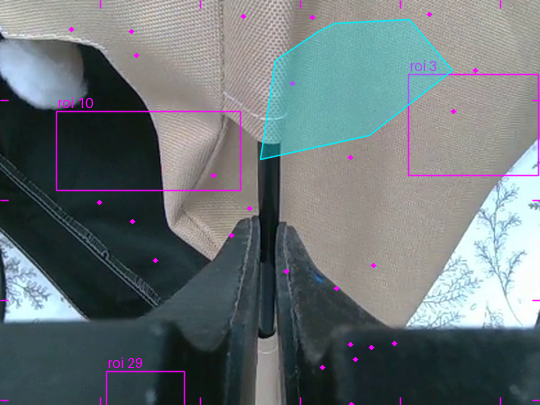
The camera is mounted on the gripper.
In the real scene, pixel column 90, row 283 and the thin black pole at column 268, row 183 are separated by 9.5 inches, point to point.
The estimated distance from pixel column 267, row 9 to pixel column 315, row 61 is 2.3 inches.
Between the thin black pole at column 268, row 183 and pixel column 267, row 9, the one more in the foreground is pixel column 267, row 9.
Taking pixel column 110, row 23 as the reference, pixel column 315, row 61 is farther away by 1.0 inches.
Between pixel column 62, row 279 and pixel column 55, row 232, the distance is 1.3 inches.
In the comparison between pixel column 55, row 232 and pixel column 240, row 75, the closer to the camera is pixel column 240, row 75.
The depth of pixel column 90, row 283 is 13.5 inches.
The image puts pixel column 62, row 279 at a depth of 13.3 inches.
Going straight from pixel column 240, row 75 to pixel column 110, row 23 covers 1.9 inches.
